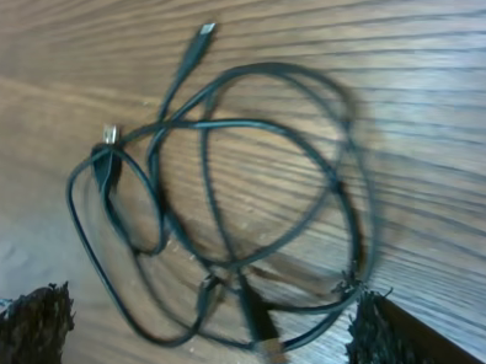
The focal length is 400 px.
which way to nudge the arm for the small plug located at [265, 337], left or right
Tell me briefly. Horizontally, the small plug located at [265, 337] is offset from the gripper to the right.
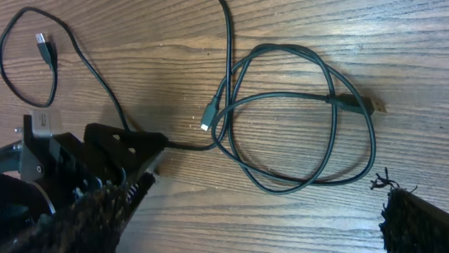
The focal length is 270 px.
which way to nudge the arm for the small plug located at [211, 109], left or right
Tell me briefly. Horizontally, the small plug located at [211, 109] is offset from the gripper to the left.
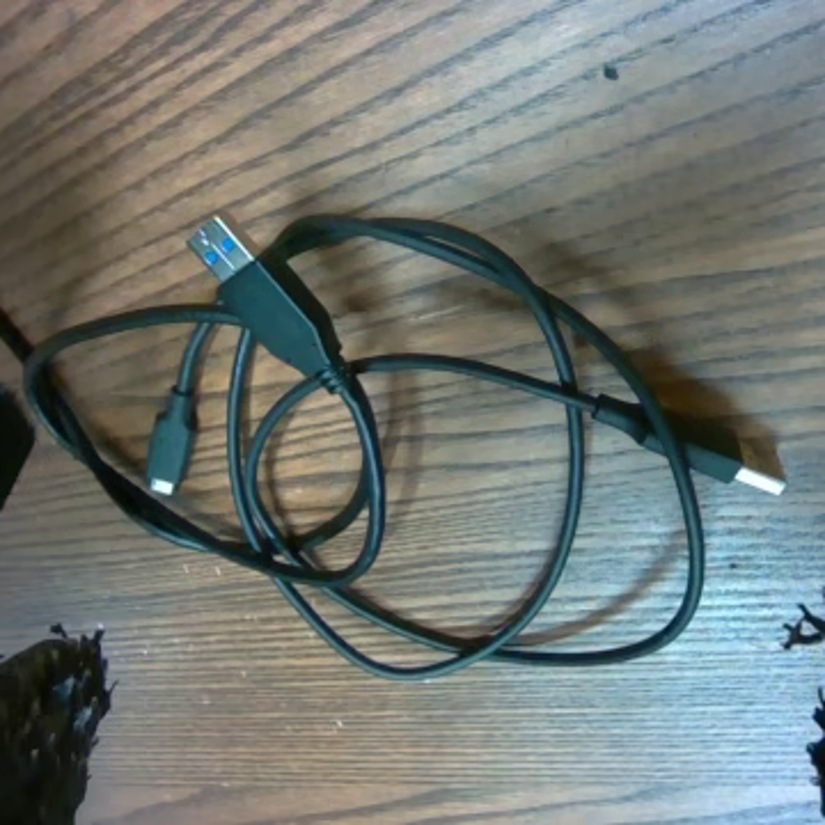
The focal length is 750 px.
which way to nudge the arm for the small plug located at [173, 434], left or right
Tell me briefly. Horizontally, the small plug located at [173, 434] is offset from the gripper to the left.
